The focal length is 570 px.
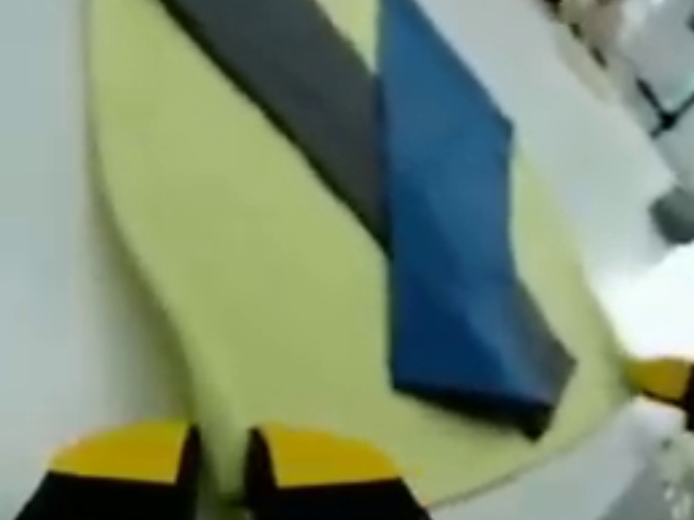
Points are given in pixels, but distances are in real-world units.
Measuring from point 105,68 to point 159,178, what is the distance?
0.049 m

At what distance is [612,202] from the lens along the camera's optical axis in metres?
0.660

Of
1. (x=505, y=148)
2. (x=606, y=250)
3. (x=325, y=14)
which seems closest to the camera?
(x=325, y=14)

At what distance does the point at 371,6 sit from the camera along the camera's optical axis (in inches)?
15.74

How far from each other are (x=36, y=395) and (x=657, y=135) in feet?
7.870

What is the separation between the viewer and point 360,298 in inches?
8.62

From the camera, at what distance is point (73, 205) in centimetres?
15.0

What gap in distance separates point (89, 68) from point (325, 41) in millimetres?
167

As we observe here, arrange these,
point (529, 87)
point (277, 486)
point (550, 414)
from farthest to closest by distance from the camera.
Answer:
1. point (529, 87)
2. point (550, 414)
3. point (277, 486)

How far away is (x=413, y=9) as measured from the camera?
1.489 feet

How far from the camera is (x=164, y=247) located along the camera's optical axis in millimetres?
165

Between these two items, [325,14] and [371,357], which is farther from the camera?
[325,14]

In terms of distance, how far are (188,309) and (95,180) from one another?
0.161 ft

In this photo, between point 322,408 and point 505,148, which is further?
point 505,148

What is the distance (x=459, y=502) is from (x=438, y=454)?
0.88 inches

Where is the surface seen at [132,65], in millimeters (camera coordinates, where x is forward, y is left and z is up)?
(194, 79, 73)

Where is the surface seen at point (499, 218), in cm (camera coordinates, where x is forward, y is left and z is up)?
(34.5, -9.5, 2.3)

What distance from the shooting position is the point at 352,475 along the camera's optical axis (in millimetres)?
99

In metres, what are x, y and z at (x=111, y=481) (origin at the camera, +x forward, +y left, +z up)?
(0.086, 0.037, -0.039)

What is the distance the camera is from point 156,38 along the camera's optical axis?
211 millimetres

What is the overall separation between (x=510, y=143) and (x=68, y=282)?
37.7cm

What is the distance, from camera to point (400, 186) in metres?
0.277
